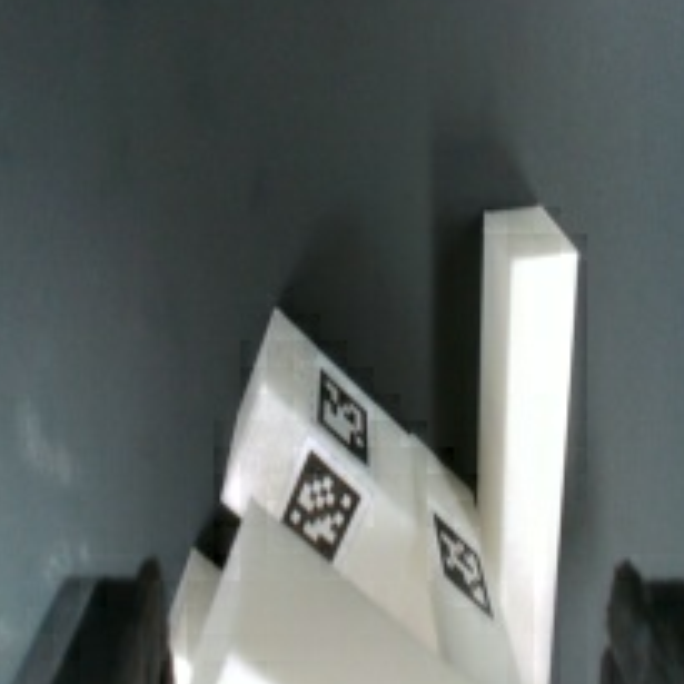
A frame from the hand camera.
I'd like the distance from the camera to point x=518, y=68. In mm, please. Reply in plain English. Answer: Point x=518, y=68 sits about 177 millimetres away.
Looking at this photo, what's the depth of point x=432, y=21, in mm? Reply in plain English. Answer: 173 millimetres or so.
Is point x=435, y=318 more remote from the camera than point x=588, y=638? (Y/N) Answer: N.
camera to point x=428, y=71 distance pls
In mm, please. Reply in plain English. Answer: Approximately 176 millimetres.
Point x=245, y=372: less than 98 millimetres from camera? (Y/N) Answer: N.
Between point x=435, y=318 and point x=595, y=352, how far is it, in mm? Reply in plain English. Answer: Approximately 63 millimetres.
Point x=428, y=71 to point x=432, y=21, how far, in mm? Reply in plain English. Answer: Around 9 millimetres.
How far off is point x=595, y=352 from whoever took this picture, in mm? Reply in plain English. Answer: I'd estimate 201 millimetres.
